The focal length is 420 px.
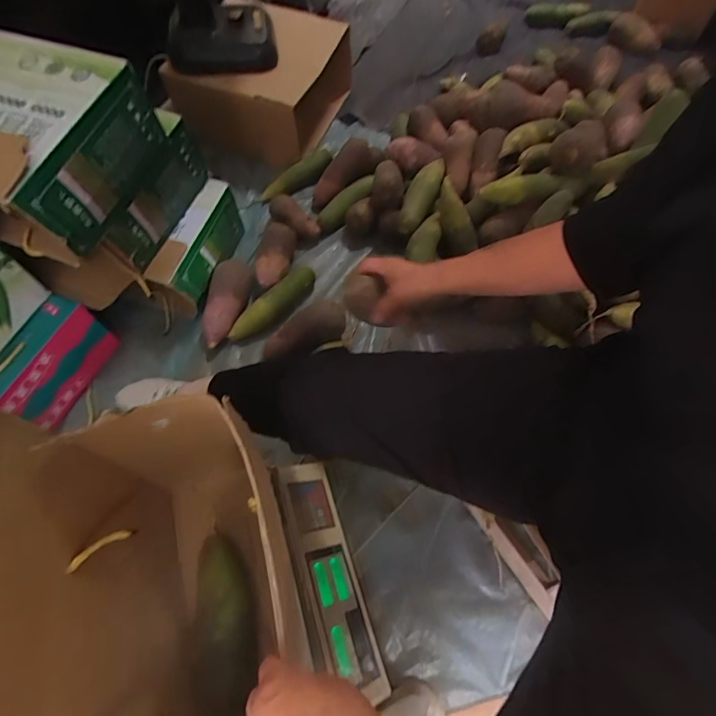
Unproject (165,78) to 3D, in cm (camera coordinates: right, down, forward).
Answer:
(-46.7, -67.9, 101.9)

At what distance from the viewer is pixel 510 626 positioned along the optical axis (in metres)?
0.62

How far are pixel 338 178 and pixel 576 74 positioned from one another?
69.7cm

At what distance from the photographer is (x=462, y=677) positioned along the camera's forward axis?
1.953ft

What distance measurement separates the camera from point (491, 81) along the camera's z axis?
1.15 m

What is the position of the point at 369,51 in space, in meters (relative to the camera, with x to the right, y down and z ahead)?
(0.035, -0.959, 1.314)

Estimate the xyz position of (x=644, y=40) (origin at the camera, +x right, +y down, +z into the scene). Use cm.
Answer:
(87.1, -96.4, 127.6)

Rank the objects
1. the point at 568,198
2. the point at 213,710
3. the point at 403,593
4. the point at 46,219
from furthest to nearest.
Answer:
the point at 568,198, the point at 403,593, the point at 46,219, the point at 213,710

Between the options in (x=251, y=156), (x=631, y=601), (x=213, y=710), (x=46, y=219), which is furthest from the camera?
(x=251, y=156)

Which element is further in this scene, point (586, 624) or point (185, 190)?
point (185, 190)

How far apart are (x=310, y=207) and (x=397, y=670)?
92.3 centimetres

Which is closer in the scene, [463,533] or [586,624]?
[586,624]

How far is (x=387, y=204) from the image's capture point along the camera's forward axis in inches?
36.43

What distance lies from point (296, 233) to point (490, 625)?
0.82 m

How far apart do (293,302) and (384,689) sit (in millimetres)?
672

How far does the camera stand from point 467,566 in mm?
669

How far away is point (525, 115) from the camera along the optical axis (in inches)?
36.40

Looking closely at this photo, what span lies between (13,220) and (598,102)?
4.156ft

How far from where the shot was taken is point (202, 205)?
867mm

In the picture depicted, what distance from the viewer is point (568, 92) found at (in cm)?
109.0

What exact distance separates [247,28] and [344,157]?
17.14 inches

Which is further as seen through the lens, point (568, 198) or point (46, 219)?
point (568, 198)

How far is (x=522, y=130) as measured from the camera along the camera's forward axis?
2.904 feet
